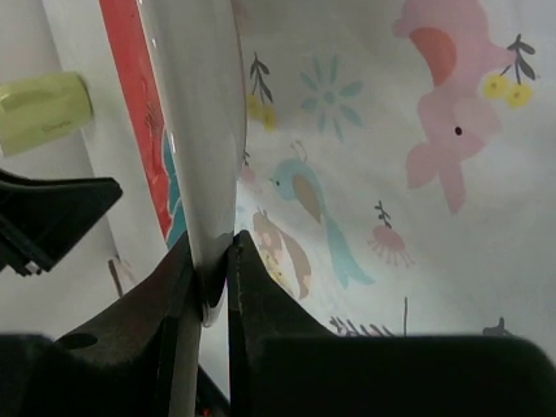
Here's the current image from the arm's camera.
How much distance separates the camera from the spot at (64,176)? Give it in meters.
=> That's 0.739 meters.
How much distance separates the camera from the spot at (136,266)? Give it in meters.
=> That's 0.721 meters.
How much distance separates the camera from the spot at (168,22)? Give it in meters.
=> That's 0.104 meters.
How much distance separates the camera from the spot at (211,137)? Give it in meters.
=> That's 0.126 meters.
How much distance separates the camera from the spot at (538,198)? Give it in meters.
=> That's 0.152 meters.
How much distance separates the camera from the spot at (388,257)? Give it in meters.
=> That's 0.223 meters.
